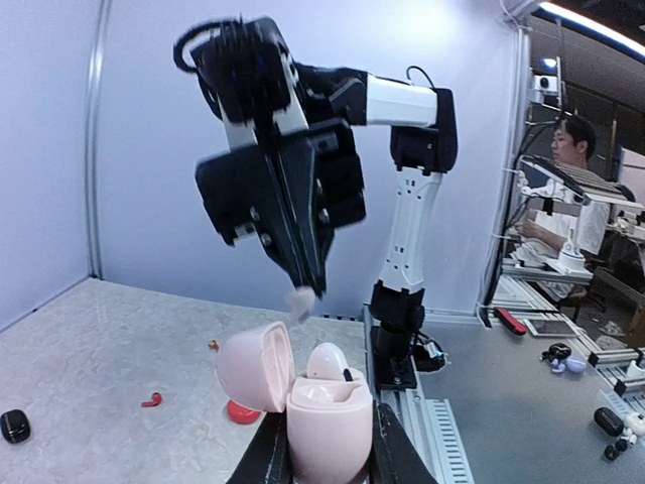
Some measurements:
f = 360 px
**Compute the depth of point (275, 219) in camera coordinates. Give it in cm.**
17.6 centimetres.

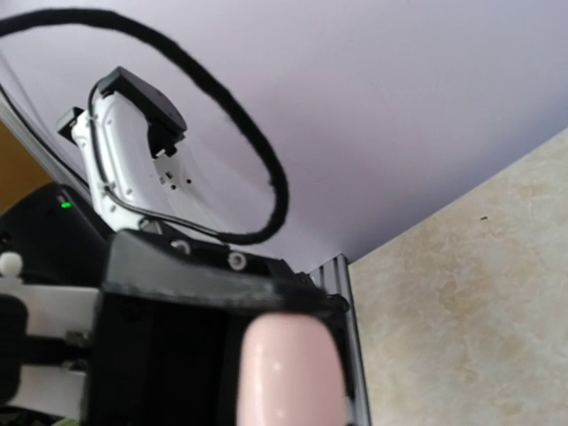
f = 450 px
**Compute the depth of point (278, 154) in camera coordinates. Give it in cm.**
73.4 centimetres.

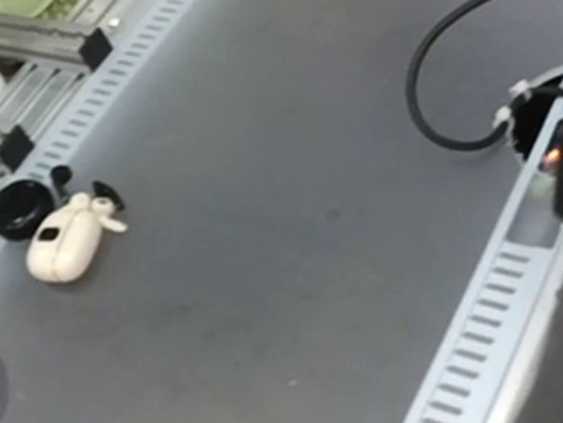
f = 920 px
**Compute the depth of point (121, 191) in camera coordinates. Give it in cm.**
65.3 centimetres.

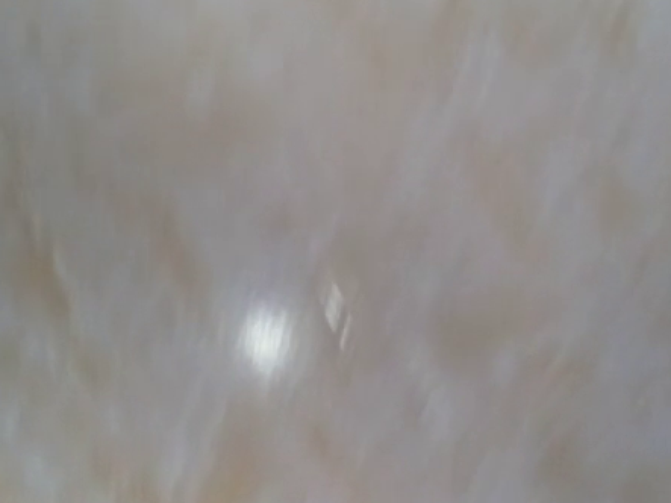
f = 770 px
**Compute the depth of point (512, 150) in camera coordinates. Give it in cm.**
34.8 centimetres.

